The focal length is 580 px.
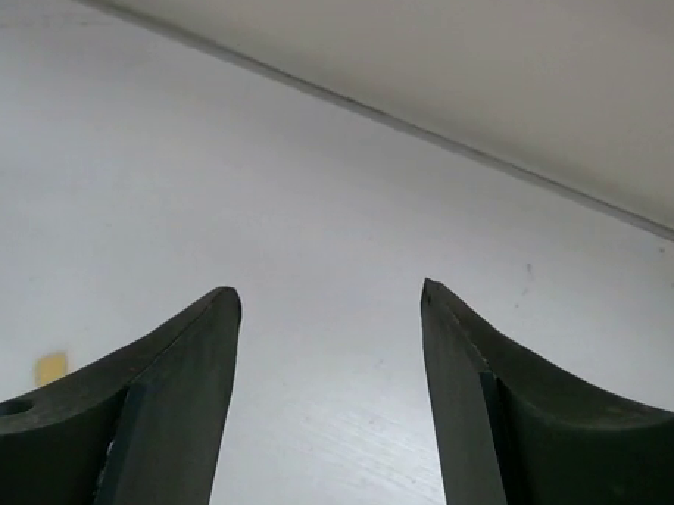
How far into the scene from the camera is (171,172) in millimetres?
647

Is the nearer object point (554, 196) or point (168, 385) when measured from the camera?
point (168, 385)

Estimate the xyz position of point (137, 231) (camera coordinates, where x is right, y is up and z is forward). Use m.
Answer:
(-0.207, 0.022, 0.609)

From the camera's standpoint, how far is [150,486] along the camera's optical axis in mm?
85

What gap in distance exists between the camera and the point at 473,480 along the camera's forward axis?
0.088 metres

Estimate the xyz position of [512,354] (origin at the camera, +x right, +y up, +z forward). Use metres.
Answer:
(0.029, -0.017, 0.095)

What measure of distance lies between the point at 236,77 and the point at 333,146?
158mm

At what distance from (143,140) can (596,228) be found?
54.3 cm

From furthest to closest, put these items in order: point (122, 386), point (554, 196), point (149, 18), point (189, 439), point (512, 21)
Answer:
point (149, 18) > point (554, 196) > point (512, 21) > point (189, 439) > point (122, 386)

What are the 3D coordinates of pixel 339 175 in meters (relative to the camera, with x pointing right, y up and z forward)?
(0.003, 0.090, 0.676)

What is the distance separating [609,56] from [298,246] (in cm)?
37.1

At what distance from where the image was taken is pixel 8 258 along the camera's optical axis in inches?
22.74

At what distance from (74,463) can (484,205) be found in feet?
2.147

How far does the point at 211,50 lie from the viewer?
2.453ft

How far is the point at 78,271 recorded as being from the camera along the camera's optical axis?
22.88 inches

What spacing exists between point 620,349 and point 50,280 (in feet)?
1.930

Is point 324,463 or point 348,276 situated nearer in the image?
point 324,463

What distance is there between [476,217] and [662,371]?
0.840ft

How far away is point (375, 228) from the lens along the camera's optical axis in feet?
2.127

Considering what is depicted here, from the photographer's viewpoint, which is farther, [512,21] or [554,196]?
[554,196]

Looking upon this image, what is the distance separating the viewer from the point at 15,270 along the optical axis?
573 mm

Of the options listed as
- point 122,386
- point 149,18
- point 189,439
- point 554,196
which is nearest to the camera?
point 122,386

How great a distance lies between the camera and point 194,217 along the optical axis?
2.054 ft
